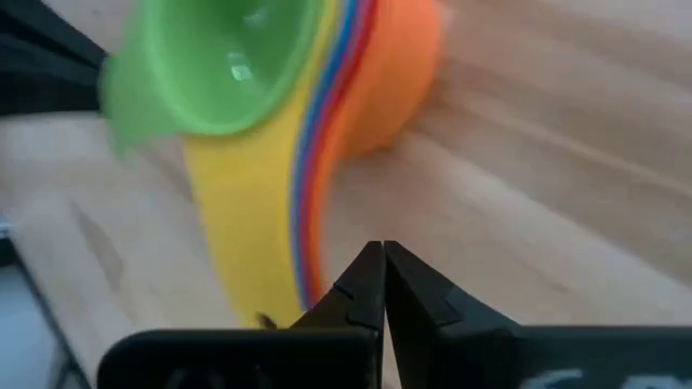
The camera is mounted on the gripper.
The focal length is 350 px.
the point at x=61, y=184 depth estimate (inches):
12.4
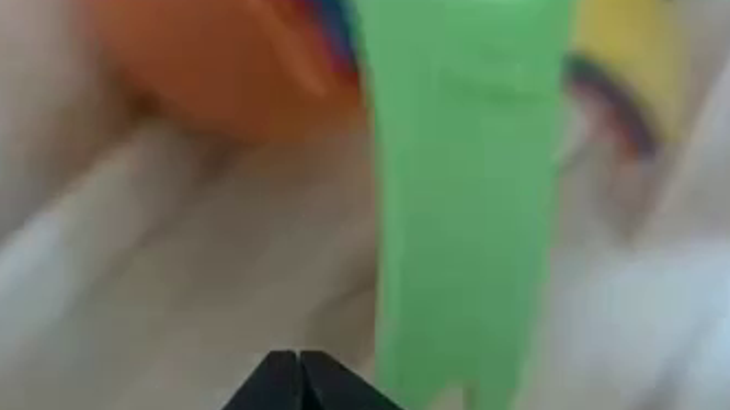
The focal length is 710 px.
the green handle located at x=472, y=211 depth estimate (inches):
4.3
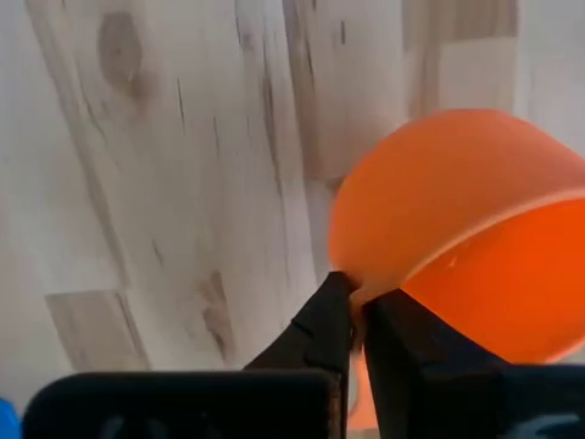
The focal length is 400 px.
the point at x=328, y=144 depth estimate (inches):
6.5
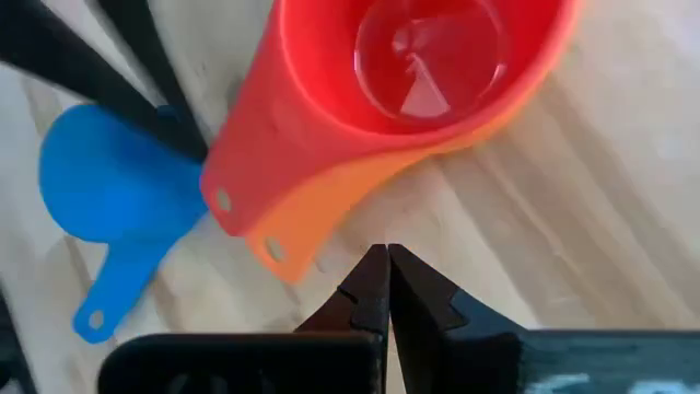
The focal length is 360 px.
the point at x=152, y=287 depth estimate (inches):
8.2
